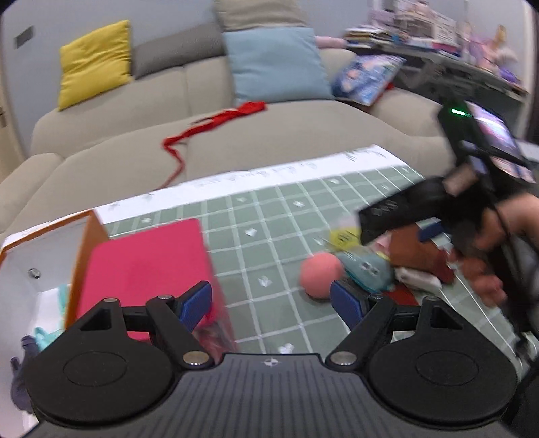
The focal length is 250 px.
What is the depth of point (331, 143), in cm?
63.7
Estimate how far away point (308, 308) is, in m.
0.273
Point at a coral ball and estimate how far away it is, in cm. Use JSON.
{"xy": [320, 270], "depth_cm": 26.5}
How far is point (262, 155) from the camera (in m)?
0.606
